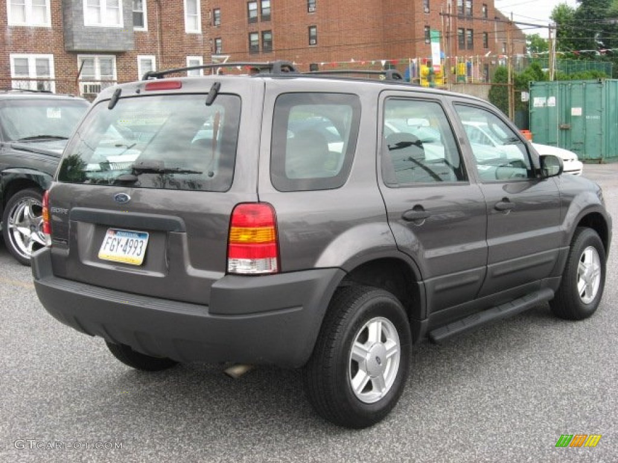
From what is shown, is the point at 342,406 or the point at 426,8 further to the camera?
the point at 426,8

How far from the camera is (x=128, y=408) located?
13.0 feet

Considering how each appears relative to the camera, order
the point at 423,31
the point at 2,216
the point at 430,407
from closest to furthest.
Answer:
the point at 430,407 → the point at 2,216 → the point at 423,31

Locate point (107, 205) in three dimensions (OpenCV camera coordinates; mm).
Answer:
(-1040, -136, 3598)

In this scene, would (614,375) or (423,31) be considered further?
(423,31)

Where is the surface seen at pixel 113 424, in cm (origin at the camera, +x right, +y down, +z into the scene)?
(-106, 104, 376)

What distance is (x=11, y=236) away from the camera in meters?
8.06

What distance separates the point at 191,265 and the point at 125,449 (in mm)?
999

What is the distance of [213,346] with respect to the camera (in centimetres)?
323

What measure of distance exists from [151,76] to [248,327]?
174 cm

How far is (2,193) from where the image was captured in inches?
317

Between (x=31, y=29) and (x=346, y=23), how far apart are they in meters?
33.1

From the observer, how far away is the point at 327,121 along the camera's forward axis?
365 centimetres

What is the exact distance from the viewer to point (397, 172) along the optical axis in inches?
153

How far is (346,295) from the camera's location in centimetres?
356

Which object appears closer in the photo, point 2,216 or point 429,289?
point 429,289

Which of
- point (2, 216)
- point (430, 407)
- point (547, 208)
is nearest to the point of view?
point (430, 407)

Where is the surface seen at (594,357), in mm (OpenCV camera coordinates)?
(1916, 848, 4668)

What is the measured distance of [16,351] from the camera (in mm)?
4973

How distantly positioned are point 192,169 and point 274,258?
0.62 meters

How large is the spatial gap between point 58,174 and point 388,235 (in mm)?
1930

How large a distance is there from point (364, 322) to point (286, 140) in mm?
1005

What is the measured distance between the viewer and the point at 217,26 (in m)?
64.3
